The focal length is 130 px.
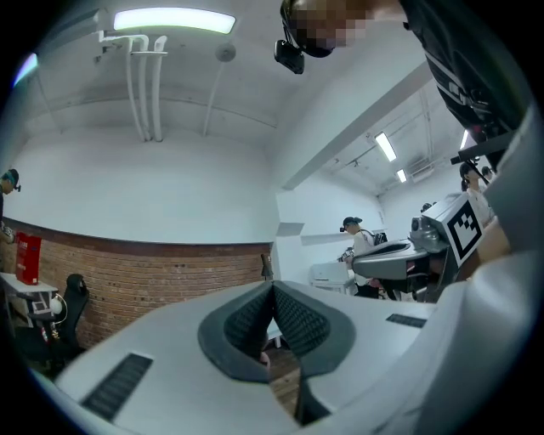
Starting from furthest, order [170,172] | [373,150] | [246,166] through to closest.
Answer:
[373,150] > [246,166] > [170,172]

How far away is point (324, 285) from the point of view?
1.605 m

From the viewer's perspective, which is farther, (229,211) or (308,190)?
(308,190)

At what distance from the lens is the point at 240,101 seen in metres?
1.373

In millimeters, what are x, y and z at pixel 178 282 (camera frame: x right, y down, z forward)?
(-958, 690, 1078)

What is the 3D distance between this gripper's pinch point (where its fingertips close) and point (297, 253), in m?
1.663

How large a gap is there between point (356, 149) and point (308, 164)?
2.081 meters

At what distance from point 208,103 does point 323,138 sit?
4.735ft

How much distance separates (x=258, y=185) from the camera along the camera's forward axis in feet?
5.894

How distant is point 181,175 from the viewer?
4.283 ft

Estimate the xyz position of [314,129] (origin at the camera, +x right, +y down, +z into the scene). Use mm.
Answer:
(434, -886, 1139)

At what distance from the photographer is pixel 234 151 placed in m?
1.807

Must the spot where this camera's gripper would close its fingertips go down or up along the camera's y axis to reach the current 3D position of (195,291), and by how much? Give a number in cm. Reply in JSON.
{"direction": "down", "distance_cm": 74.6}

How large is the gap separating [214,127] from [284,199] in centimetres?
151.4

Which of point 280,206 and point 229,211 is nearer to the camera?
point 229,211

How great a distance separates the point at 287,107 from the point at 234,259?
2.159m

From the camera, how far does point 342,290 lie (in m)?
1.360

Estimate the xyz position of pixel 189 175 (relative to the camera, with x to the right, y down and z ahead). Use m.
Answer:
(-0.986, -0.486, 1.353)

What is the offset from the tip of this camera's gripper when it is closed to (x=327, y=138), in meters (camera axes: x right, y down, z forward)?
(0.498, -0.759, 0.897)

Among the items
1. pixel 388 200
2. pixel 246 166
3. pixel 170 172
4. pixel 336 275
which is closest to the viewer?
pixel 170 172

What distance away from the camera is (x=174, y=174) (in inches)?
49.88

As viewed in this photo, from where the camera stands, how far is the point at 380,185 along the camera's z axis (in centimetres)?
414.0

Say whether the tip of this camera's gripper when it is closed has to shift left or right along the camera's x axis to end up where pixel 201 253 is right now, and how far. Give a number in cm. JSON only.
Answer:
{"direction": "left", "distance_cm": 78.7}

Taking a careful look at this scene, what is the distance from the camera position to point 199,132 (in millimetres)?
1630

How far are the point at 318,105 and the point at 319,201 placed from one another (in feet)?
5.701

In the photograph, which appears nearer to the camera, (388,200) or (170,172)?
(170,172)

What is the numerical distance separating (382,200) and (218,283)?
257.07 inches
